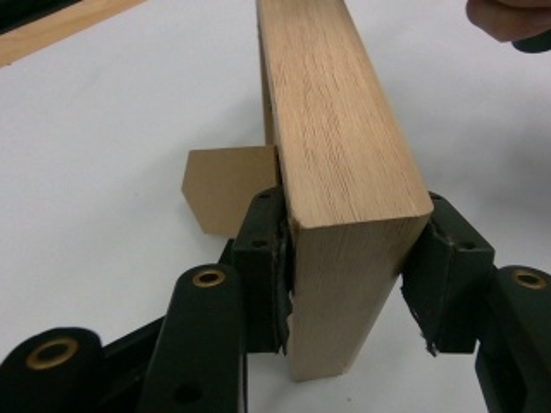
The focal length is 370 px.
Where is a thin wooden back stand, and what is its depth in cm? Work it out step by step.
Pixel: (359, 202)
Edges: (286, 189), (418, 176)
Span in pixels = sqrt((418 - 286)^2 + (189 - 176)^2) = 133 px
Actual span ≈ 2.6 cm
Distance = focal length * actual span / span in pixels = 370 * 2.6 / 133 = 7.2 cm
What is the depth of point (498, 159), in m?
0.24
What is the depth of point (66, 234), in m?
0.20
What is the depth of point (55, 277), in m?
0.19
